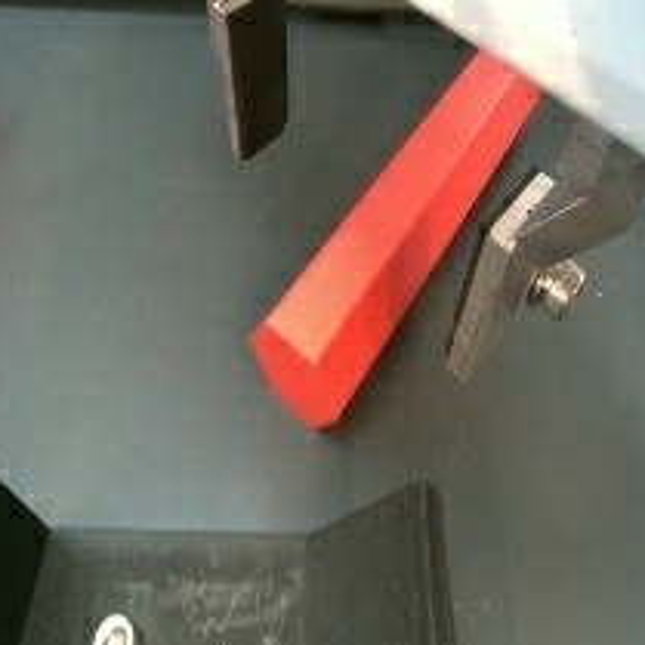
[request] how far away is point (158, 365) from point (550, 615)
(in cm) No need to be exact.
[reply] 13 centimeters
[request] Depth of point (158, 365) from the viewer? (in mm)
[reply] 162 millimeters
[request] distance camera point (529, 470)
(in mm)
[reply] 149 millimeters
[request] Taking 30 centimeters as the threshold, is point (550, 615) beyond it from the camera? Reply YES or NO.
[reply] NO
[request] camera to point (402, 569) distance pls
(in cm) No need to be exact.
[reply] 10 centimeters
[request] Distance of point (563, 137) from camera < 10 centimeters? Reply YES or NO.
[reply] NO
